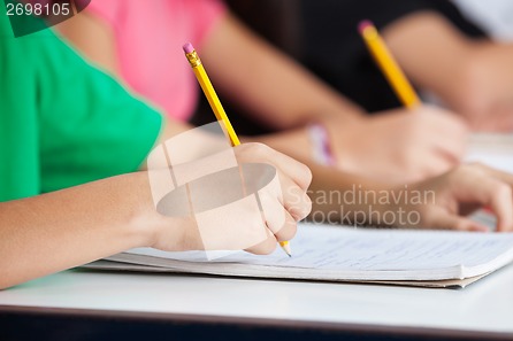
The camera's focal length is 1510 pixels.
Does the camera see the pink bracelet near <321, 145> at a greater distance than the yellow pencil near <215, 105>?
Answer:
yep
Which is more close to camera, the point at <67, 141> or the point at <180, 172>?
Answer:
the point at <180, 172>
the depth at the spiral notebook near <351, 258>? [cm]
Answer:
98.9 centimetres
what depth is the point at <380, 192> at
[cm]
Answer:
118.1 centimetres
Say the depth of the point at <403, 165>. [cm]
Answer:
143.2 centimetres
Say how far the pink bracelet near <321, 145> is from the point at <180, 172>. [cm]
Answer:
58.5 centimetres
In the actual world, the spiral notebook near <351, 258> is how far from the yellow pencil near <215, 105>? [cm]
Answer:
13.4 centimetres
